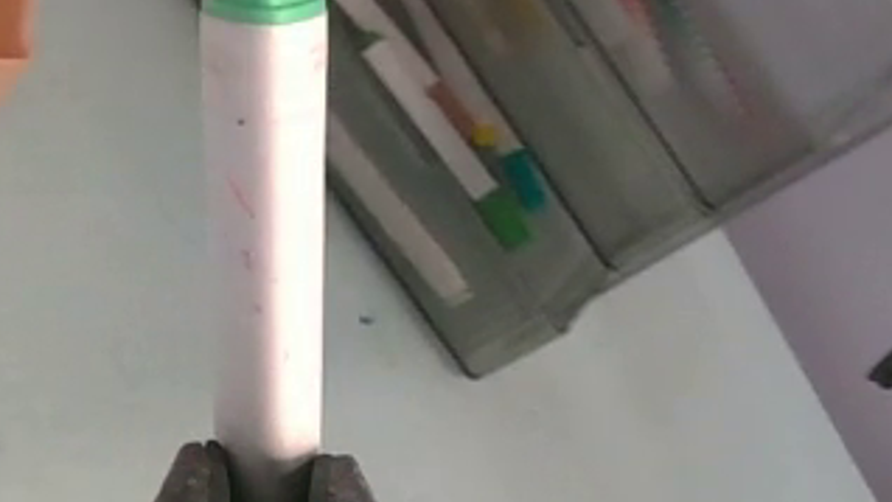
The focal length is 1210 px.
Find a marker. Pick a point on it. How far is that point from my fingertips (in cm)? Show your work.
Where the fingertips would meet: at (285, 479), depth ~ 14.9 cm
Marker: at (262, 9), depth ~ 11.7 cm
Ahead = object depth - fingertip depth = 11.7 - 14.9 = -3.2 cm
Right of the fingertips ~ -0.2 cm
Down from the fingertips ~ -4.9 cm
Total distance = sqrt(ahead**2 + right**2 + down**2) = sqrt((-3.2)**2 + (-0.2)**2 + (-4.9)**2) = 5.9 cm
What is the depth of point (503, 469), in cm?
50.5
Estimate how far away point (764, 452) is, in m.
0.661
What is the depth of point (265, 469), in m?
0.134
